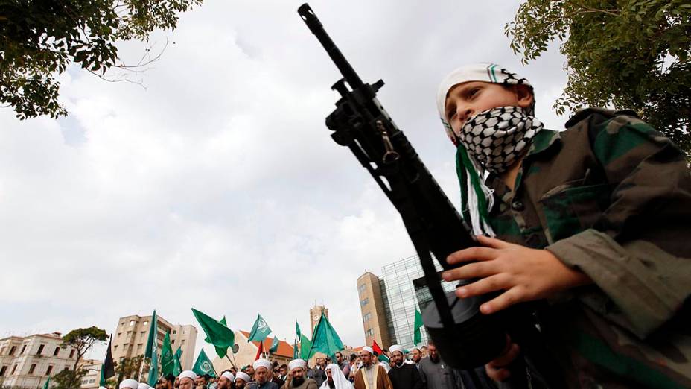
Q: What's the depth of the rifle at (414,209) in this frame, in inches?
A: about 25.6 in
Q: Would the surface at (613,138) be more than 40 in from the camera in this shot?
A: no
Q: Distance of the surface at (491,119) from the lens, in inches?
A: about 29.6 in
